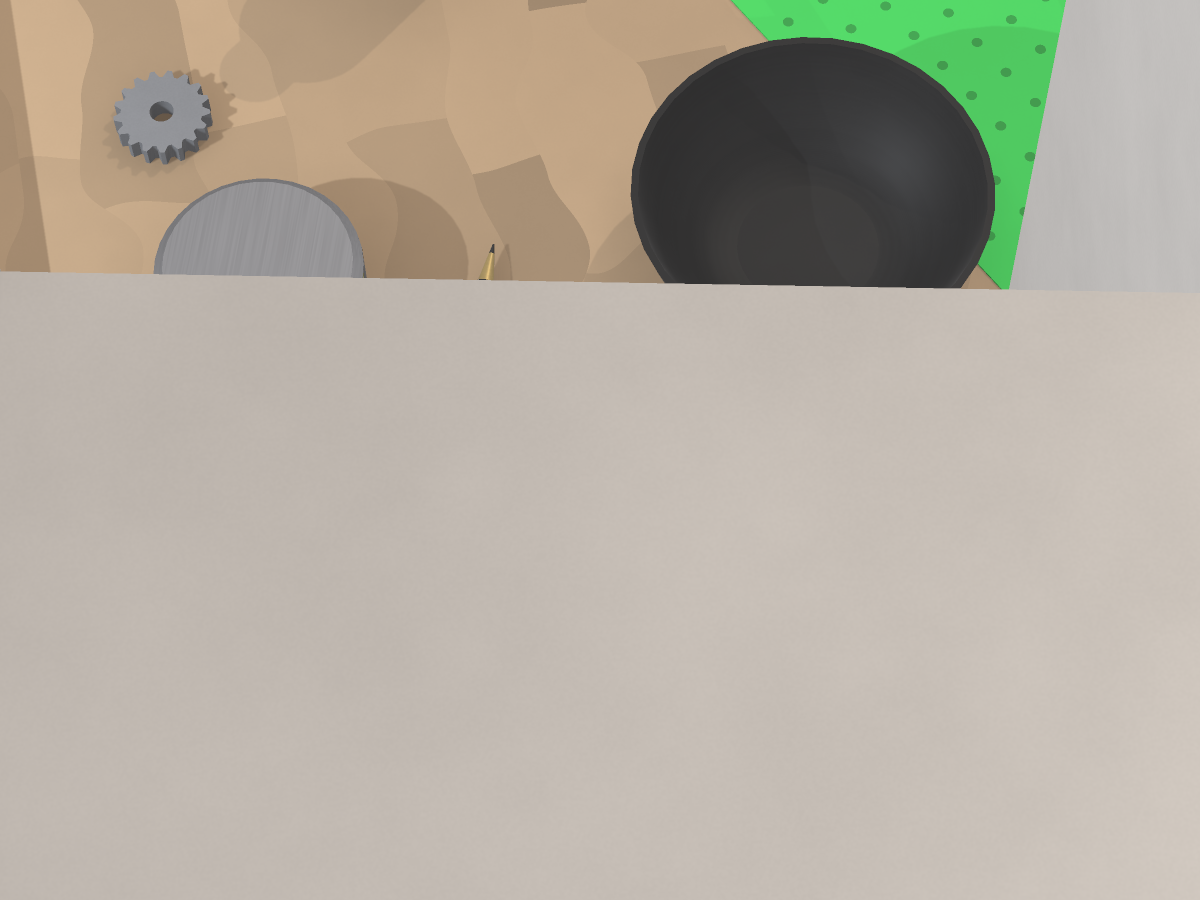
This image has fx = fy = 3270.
viewer distance to the bowl seen at 813,173: 4 ft
closer: the surface at 787,660 or the gear seen at 169,131: The surface at 787,660
camera-to-surface at 66,768 distance: 2 ft
range the surface at 220,841 to the gear seen at 169,131: 3 ft
front-most of the surface at 220,841, the surface at 255,205: The surface at 220,841
closer to viewer the surface at 895,97 vs the surface at 901,670: The surface at 901,670
distance from the bowl seen at 813,173 to the surface at 66,768: 3 ft
